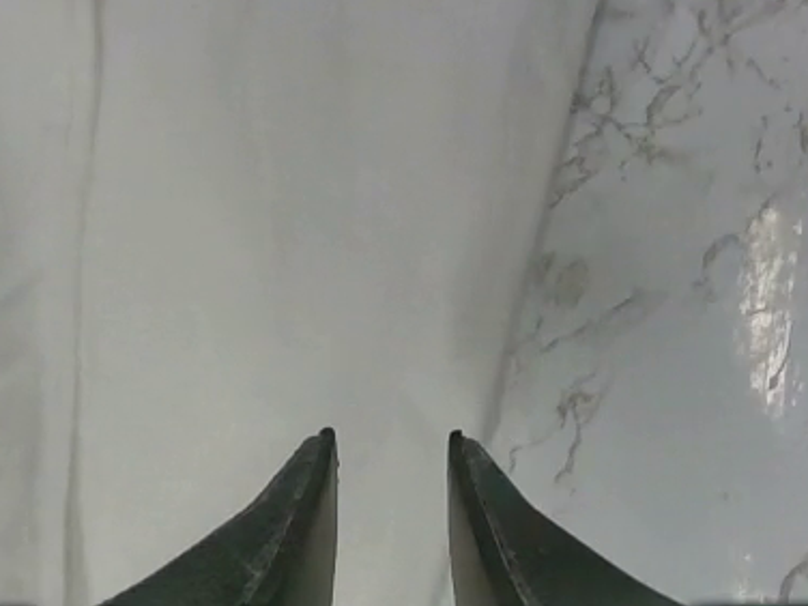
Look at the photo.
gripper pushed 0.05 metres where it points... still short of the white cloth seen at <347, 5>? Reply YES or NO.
YES
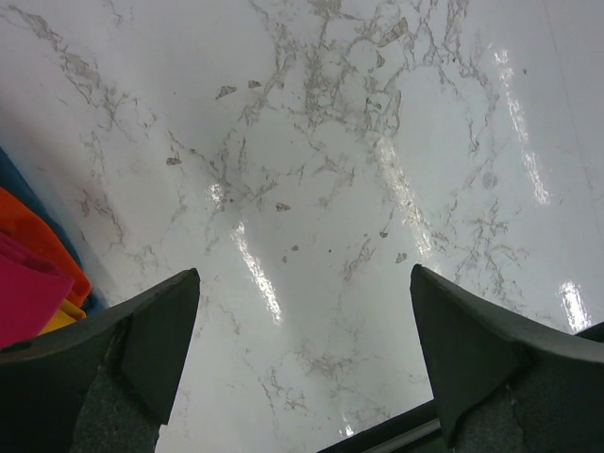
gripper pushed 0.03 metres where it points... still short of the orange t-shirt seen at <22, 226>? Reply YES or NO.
YES
